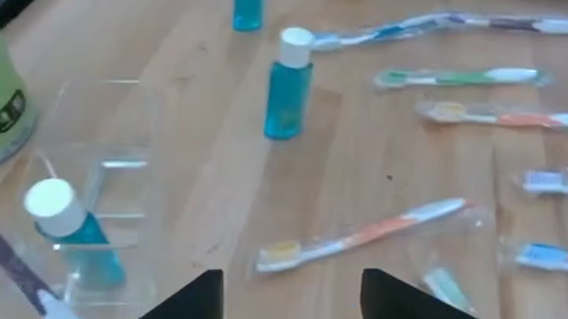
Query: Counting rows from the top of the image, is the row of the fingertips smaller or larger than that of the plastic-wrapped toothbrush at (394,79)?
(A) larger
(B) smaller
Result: (A)
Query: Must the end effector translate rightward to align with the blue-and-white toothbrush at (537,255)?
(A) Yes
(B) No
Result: (A)
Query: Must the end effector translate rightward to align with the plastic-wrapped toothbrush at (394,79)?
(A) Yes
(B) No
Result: (A)
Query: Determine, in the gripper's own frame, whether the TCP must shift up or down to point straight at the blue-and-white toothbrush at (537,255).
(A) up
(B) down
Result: (B)
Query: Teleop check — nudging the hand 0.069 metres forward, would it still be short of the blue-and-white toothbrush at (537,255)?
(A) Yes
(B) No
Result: (A)
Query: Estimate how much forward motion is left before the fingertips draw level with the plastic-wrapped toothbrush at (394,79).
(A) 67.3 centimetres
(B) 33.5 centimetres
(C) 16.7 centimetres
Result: (B)
